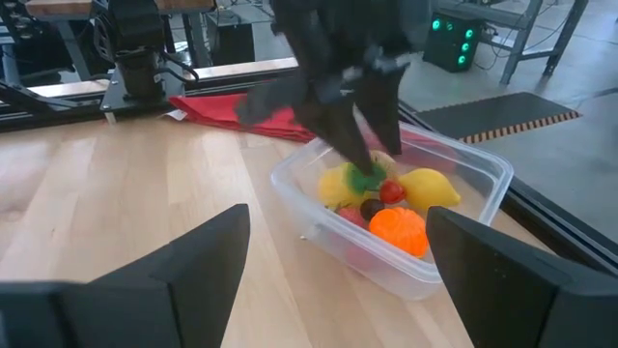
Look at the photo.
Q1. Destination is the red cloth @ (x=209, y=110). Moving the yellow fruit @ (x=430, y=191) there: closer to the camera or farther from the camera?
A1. Farther

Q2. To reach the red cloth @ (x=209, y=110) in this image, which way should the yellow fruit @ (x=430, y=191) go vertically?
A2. Up

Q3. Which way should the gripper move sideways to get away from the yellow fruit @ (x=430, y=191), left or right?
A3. Left

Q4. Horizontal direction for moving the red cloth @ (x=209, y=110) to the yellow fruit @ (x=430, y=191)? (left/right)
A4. Right

